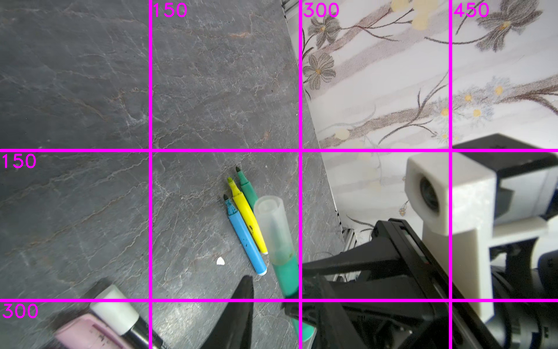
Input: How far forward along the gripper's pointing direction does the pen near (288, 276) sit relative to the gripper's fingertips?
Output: 1.5cm
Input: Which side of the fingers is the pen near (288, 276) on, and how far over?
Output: 0.3cm right
